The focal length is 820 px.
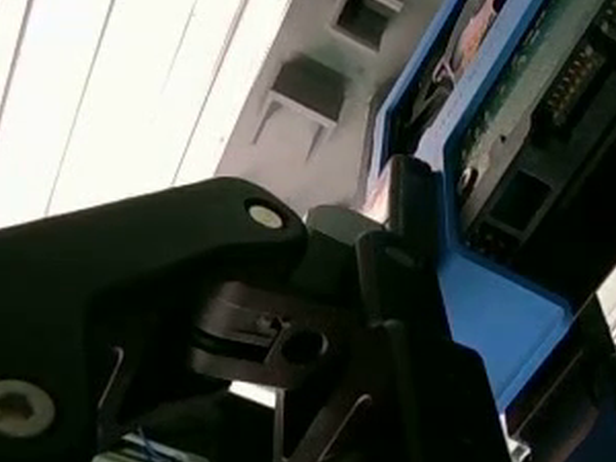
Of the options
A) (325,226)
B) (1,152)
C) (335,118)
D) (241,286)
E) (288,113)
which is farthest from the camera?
(1,152)

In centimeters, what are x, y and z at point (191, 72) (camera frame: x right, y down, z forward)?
(-6.3, -8.7, 47.5)

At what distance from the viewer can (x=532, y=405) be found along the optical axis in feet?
0.45

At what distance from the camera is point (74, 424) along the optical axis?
0.240ft

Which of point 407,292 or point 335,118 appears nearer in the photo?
point 407,292

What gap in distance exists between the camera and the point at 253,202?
4.56 inches

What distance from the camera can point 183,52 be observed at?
0.47 metres

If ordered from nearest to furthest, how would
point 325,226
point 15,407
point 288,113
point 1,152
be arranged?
1. point 15,407
2. point 325,226
3. point 288,113
4. point 1,152

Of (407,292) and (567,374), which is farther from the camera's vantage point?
(567,374)

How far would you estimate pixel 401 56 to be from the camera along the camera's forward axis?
0.45 m

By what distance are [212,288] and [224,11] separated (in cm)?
37.4

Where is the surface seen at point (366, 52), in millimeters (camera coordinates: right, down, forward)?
(30, -88, 412)

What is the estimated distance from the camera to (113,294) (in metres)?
0.09

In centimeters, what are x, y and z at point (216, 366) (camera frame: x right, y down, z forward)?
(-1.2, 1.9, 11.3)

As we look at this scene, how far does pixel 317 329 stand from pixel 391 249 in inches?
0.63

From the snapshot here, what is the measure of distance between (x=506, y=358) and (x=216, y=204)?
59 millimetres

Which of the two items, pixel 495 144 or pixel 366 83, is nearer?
pixel 495 144

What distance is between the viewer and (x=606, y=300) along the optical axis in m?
0.51

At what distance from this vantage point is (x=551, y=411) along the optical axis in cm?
13.2

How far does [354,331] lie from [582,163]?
0.147ft

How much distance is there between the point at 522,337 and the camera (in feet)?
0.44

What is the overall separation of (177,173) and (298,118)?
8.7 cm

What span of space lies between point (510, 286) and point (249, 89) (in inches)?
14.17
